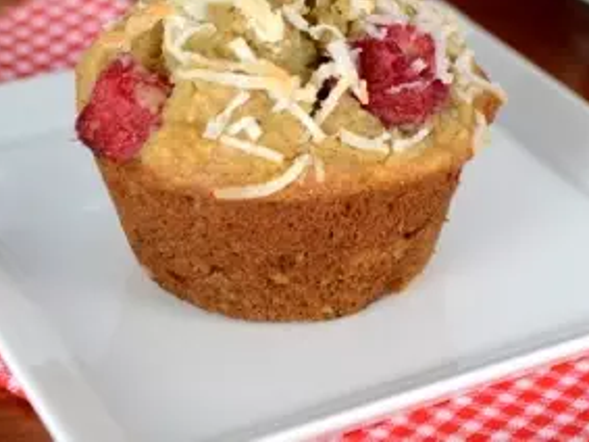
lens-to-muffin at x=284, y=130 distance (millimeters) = 466
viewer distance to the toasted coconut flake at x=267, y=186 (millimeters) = 465
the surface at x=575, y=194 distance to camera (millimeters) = 529
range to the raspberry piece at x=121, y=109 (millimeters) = 472
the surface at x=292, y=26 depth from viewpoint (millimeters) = 475
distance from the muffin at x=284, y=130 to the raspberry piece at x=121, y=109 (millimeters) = 30
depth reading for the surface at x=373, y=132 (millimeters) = 471
